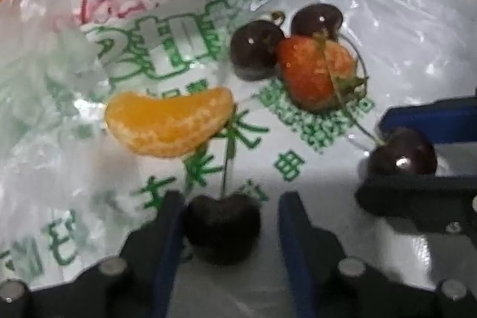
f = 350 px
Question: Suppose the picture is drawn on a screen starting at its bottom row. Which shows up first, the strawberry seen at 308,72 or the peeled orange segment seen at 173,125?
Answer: the peeled orange segment

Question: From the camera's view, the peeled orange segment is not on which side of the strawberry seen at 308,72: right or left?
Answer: right

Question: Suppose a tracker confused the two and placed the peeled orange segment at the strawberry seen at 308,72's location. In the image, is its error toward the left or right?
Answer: right

